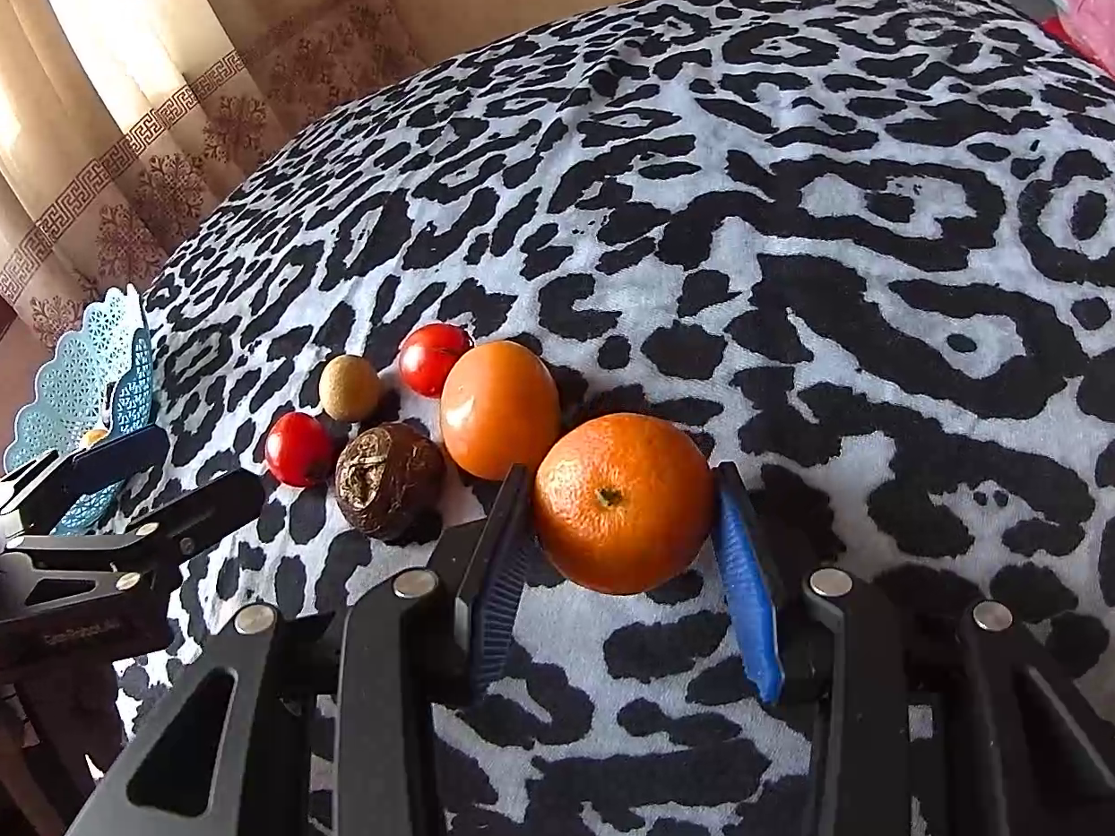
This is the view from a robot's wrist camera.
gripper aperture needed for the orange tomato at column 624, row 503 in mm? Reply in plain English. It's about 36 mm across.
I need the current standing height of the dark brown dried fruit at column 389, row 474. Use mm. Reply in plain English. It stands 21 mm high.
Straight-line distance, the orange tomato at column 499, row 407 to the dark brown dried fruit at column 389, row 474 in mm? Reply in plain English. My estimate is 45 mm.
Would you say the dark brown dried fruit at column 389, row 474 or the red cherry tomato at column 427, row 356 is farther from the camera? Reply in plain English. Looks like the red cherry tomato.
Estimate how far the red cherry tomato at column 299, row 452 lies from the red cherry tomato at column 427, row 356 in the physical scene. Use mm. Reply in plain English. roughly 65 mm
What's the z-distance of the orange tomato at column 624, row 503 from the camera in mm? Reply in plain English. About 101 mm from the camera.
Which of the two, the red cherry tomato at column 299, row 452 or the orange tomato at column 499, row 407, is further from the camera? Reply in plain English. Farther: the red cherry tomato
